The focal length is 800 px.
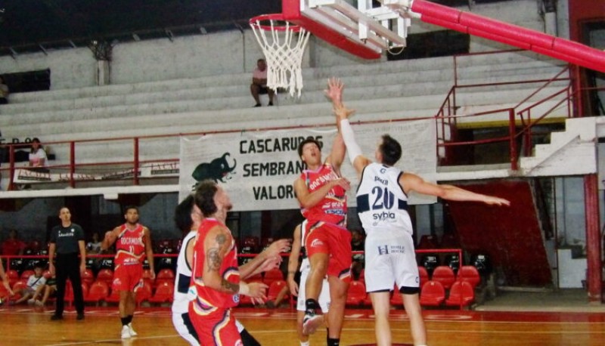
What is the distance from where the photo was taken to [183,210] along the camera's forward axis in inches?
265

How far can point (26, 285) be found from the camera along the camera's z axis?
680 inches

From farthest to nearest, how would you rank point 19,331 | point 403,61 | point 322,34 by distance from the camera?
point 403,61 > point 19,331 > point 322,34

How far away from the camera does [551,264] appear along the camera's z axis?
1819 cm

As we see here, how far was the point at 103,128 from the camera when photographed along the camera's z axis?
21688 millimetres

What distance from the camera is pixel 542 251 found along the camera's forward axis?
16.3m

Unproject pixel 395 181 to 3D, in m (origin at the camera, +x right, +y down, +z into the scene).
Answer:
(0.83, 0.08, 7.12)

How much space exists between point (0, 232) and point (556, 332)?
58.4ft

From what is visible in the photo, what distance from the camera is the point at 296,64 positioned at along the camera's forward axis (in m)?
12.9

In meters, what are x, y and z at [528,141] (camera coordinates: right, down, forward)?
(4.17, -0.58, 14.73)

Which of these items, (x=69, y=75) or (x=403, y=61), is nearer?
(x=403, y=61)

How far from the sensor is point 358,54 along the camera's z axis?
10234 millimetres

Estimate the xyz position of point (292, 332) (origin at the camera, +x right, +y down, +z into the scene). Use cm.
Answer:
(-15, 230, 1153)

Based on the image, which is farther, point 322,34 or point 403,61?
point 403,61

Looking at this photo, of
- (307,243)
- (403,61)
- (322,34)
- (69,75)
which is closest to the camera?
(307,243)

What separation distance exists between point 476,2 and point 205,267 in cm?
1668

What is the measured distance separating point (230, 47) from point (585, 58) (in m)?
16.6

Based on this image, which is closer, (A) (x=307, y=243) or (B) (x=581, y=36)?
(A) (x=307, y=243)

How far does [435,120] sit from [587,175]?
2.95 m

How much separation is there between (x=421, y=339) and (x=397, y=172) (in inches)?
58.1

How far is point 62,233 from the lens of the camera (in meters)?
14.0

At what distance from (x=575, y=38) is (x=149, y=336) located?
12.7m

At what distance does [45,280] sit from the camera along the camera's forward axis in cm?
1719
